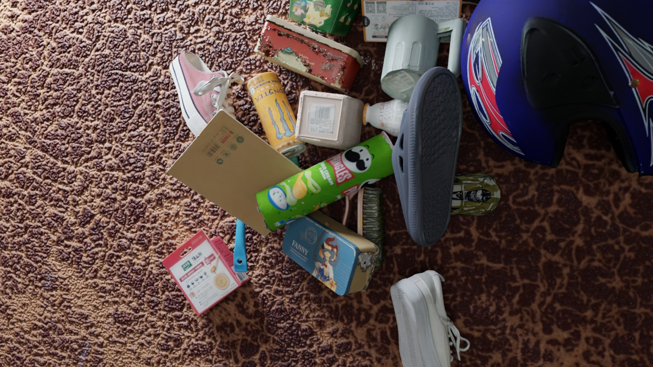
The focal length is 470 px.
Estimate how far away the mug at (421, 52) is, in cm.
71.0
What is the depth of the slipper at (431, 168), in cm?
69.1
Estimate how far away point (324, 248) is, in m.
0.745
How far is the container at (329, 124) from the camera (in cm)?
76.7
